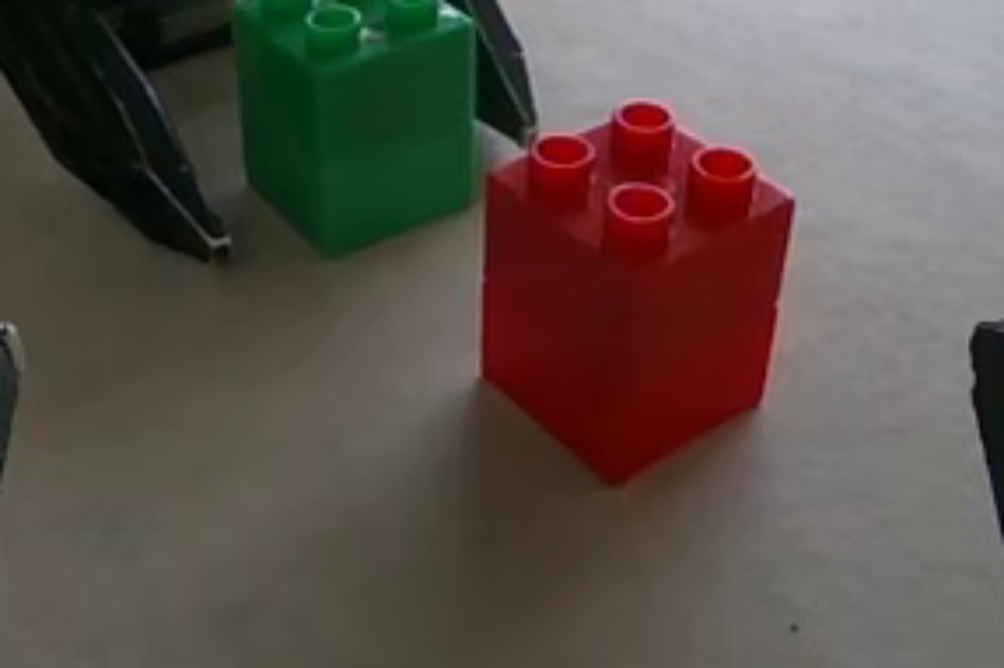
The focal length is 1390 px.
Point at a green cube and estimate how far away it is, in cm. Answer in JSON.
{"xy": [351, 50], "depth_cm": 23.2}
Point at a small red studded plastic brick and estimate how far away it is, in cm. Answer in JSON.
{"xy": [638, 243], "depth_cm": 18.1}
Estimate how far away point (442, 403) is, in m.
0.214
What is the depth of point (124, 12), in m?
0.274
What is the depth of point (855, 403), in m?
0.209
